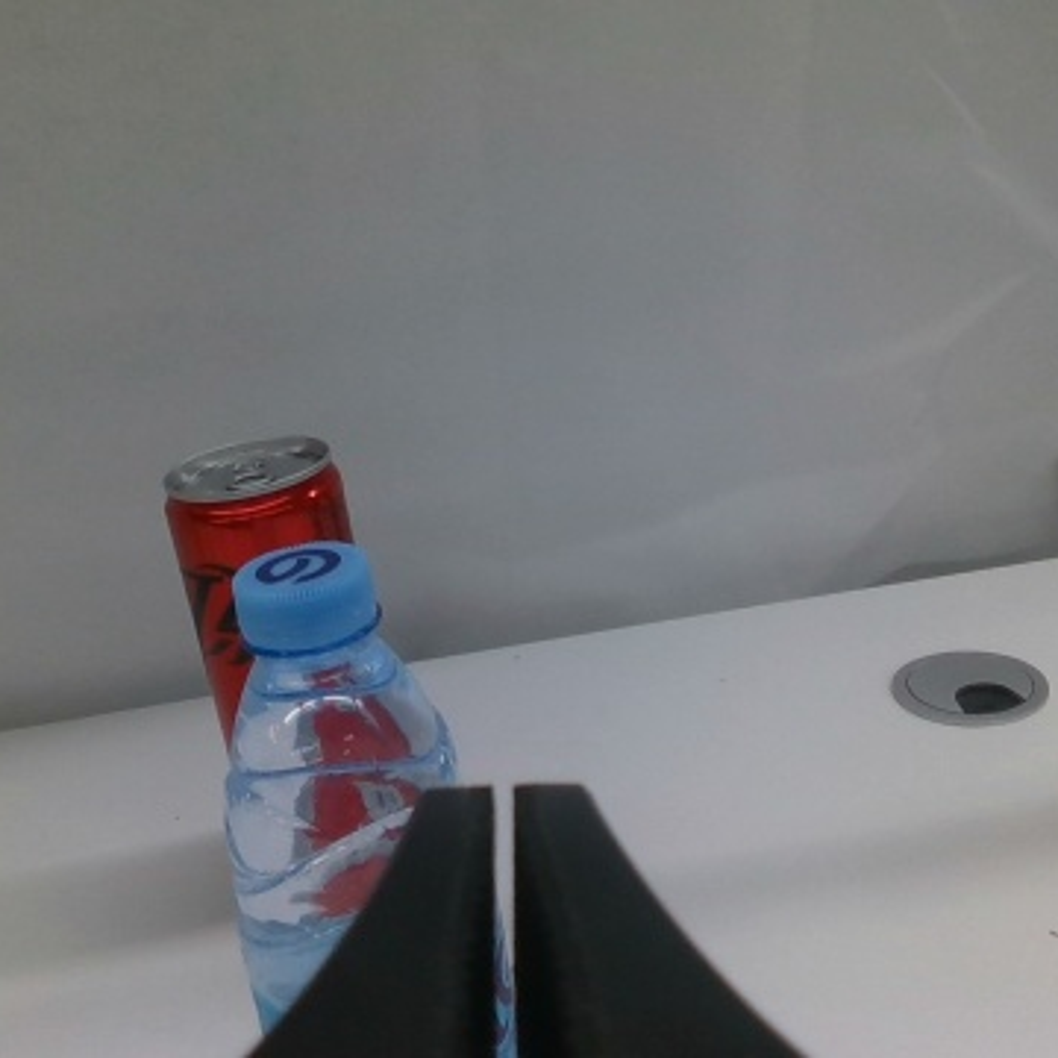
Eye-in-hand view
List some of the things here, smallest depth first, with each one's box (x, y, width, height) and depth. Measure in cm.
clear plastic water bottle: [226, 544, 230, 488]; 29.0 cm
red soda can: [165, 438, 188, 303]; 40.6 cm

